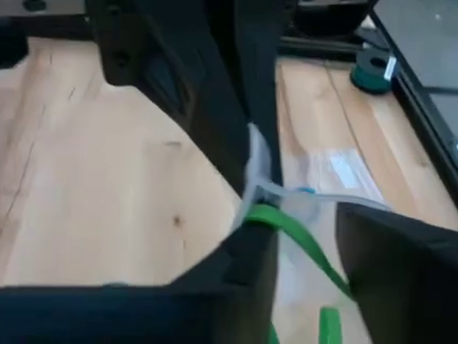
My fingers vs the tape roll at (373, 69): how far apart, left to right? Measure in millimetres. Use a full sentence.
Relative to the jaws, the side-to-side position of the tape roll at (373, 69) is 132 mm to the right.
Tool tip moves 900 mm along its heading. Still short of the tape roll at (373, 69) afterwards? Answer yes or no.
no
